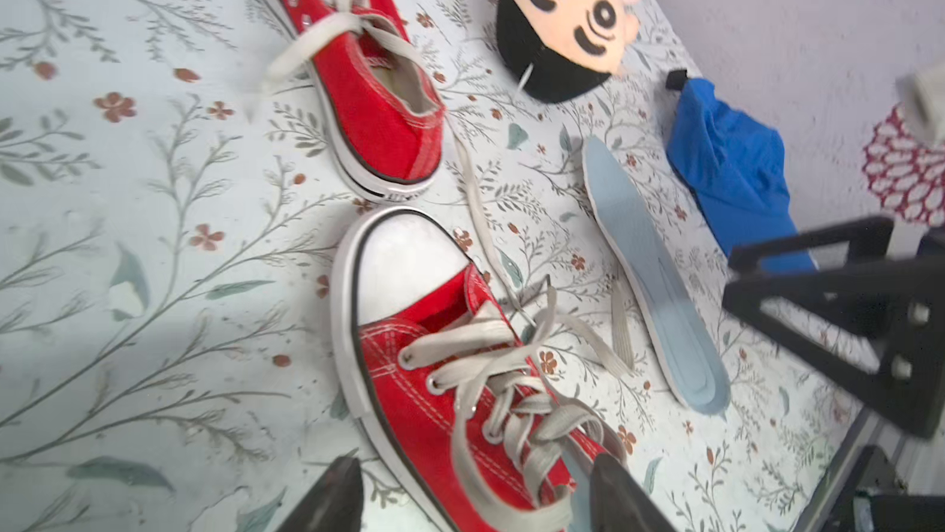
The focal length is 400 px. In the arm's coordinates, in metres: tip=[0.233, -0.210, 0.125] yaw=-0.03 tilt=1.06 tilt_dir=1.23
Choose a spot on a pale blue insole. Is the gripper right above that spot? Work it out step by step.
Pale blue insole: pixel (651, 276)
Where the gripper would land: (365, 480)
Gap right in the picture ≈ 0.221 m
Gap up in the picture ≈ 0.142 m
Picture right, in the arm's axes = (cos(yaw), sin(yaw)) = (cos(-0.03), sin(-0.03)) = (1.000, -0.030)
Picture up, in the arm's axes = (-sin(yaw), cos(yaw)) = (0.030, 1.000)
Move = gap right * picture right + gap up * picture up = 0.221 * (1.000, -0.030) + 0.142 * (0.030, 1.000) = (0.225, 0.135) m
Goal = tip + move = (0.233, -0.210) + (0.225, 0.135) = (0.458, -0.075) m
Distance to move = sqrt(0.225^2 + 0.135^2) = 0.262 m
Lined up (within 0.02 m)? 0.262 >= 0.02, so no
